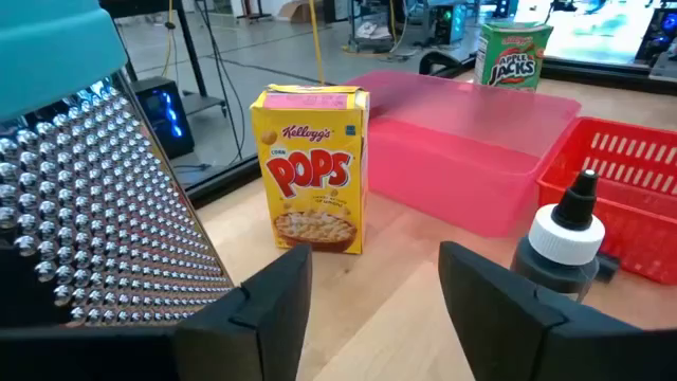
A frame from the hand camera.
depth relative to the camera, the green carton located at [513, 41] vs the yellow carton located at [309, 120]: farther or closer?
farther
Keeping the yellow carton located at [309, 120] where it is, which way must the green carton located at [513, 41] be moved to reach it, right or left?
left
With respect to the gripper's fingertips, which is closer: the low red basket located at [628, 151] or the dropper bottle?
the dropper bottle
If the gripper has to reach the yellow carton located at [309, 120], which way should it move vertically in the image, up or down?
up
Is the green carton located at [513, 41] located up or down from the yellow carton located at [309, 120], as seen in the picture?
up
